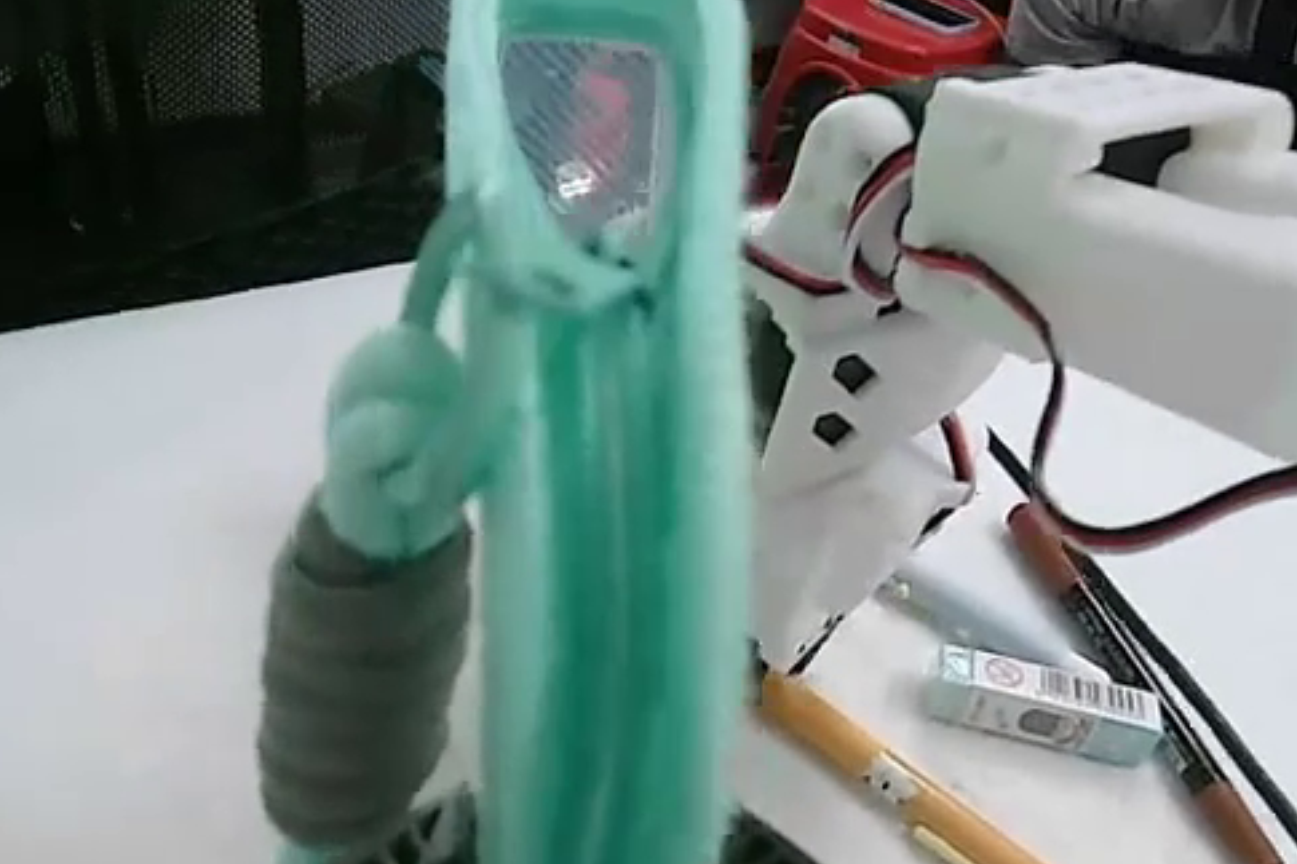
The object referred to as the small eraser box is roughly 6.2 centimeters long.
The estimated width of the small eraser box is 2.3 centimeters.
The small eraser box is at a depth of 33.3 centimeters.
